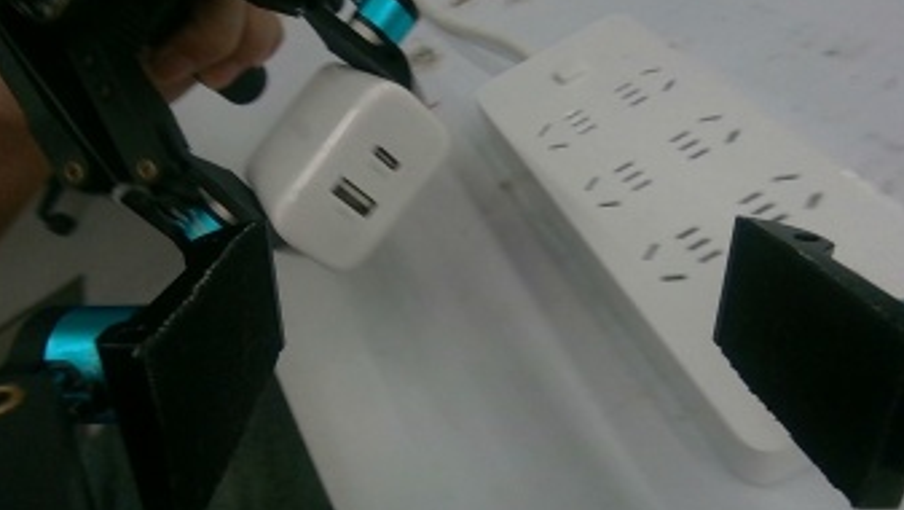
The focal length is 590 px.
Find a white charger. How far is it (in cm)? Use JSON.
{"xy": [352, 151], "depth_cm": 14.6}
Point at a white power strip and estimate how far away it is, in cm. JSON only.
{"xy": [655, 157], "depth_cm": 23.0}
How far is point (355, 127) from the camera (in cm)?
14.4
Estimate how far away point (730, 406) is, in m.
0.167
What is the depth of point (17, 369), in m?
0.077
